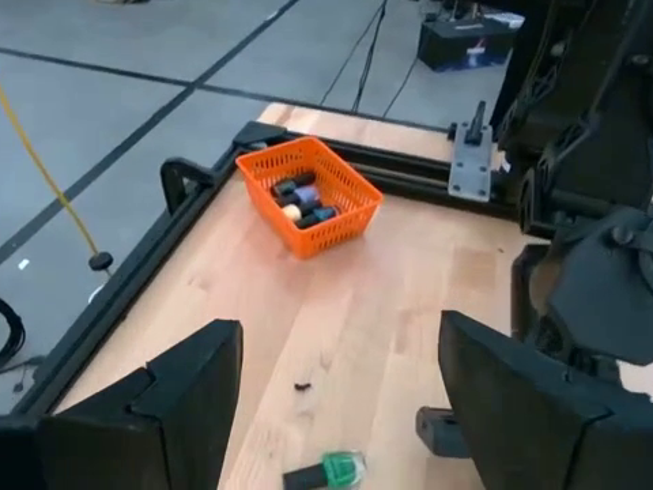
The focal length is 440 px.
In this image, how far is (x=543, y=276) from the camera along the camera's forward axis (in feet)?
0.855

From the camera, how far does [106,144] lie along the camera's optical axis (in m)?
2.077

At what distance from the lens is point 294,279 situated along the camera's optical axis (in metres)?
0.465

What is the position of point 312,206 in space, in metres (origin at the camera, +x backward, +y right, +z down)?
(-0.533, -0.018, -0.047)

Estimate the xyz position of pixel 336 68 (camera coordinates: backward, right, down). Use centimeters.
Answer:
(-280.8, 6.0, -111.8)

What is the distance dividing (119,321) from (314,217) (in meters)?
0.238

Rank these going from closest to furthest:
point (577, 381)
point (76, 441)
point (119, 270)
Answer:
point (76, 441) → point (577, 381) → point (119, 270)

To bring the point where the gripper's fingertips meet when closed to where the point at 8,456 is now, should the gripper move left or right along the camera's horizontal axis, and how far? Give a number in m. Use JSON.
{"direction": "left", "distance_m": 0.029}

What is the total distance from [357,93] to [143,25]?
180.6 cm

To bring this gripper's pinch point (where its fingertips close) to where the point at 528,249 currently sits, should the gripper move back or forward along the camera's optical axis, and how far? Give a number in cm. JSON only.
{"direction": "forward", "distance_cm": 22.3}

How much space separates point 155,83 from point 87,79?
16.70 inches

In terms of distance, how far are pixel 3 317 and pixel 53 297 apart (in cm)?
15.4

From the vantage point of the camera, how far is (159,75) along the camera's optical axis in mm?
2624

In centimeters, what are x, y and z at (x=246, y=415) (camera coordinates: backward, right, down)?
(-35.7, -6.6, 14.1)

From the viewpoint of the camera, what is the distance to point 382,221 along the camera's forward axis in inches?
21.29

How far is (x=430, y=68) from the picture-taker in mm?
2871

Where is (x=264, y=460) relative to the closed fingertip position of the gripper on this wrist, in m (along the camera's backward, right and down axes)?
(-0.223, -0.051, 0.145)

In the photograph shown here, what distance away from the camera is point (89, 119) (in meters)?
2.232

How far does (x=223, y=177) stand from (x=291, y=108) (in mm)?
227

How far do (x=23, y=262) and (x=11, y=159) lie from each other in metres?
0.732

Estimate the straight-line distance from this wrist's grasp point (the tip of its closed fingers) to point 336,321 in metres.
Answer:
0.327

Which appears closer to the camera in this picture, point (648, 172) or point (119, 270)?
point (648, 172)

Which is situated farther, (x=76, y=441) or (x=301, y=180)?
(x=301, y=180)

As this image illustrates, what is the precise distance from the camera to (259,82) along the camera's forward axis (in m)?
2.613

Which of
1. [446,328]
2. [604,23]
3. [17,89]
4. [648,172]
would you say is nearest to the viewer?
[446,328]

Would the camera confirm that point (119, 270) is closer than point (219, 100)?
Yes

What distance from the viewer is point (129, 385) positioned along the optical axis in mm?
65
